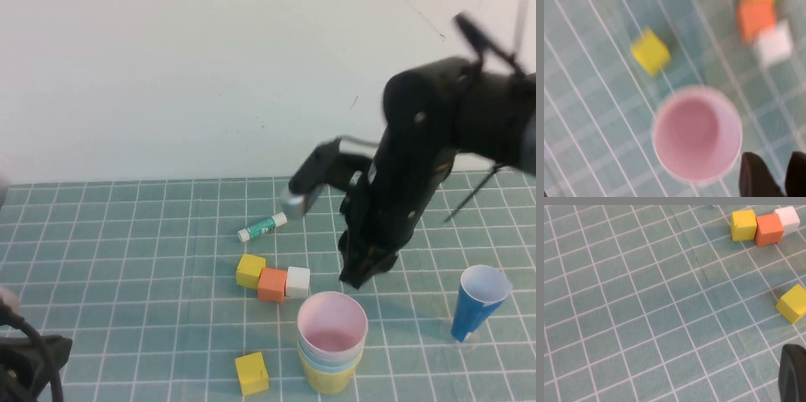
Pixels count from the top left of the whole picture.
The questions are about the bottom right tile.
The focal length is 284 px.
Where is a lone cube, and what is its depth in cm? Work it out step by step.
Pixel: (795, 303)
Edge pixels: (785, 293), (805, 313)
Apparent span = √((805 − 785)² + (313 − 293)²) = 28 px
True span ≈ 3.6 cm
Distance from the camera = focal length × true span / apparent span = 284 × 3.6 / 28 = 36.5 cm
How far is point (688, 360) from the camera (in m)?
0.39
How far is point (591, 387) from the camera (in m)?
0.38
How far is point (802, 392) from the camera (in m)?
0.08
